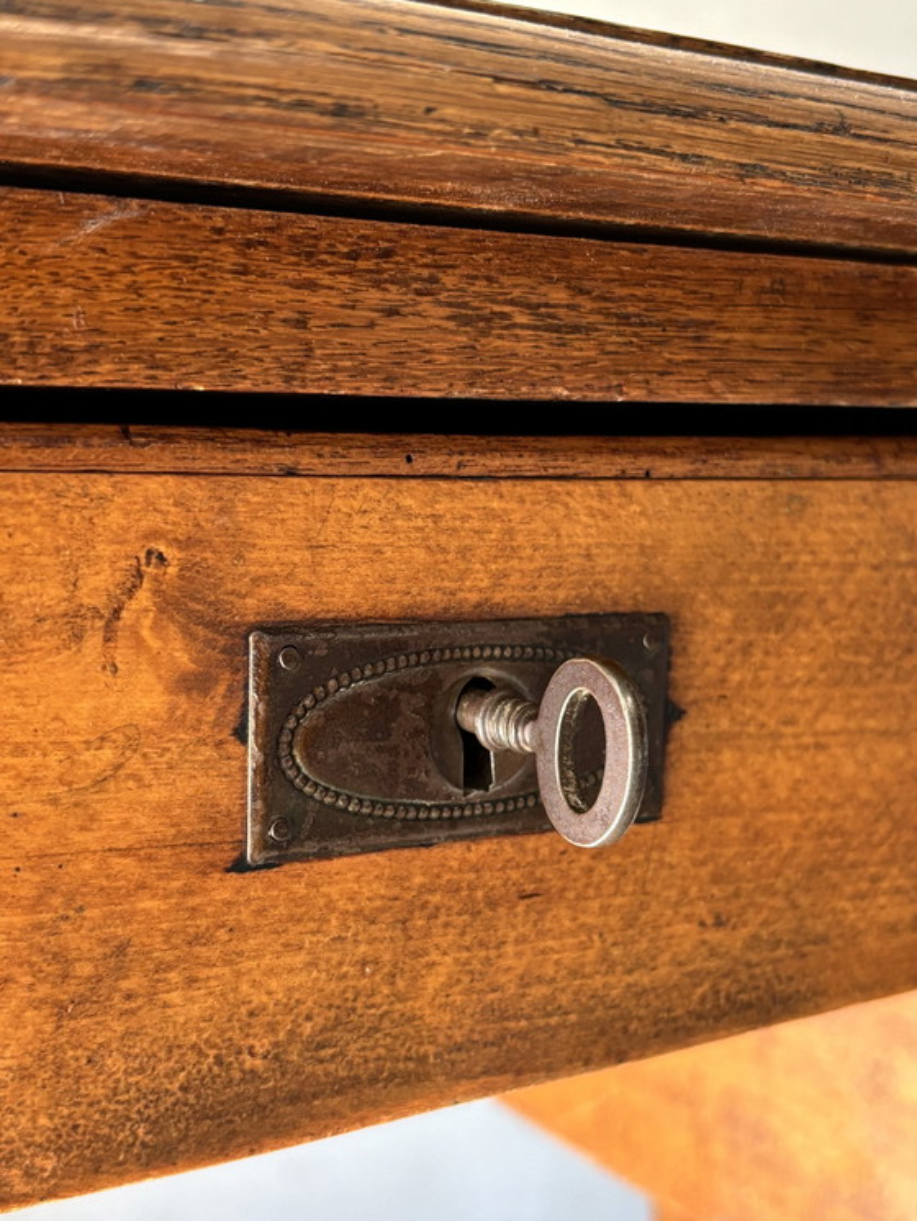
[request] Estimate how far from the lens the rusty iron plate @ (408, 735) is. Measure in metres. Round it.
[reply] approx. 0.29 m
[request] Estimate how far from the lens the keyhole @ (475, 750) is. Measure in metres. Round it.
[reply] approx. 0.30 m
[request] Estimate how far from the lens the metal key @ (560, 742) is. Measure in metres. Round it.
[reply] approx. 0.28 m
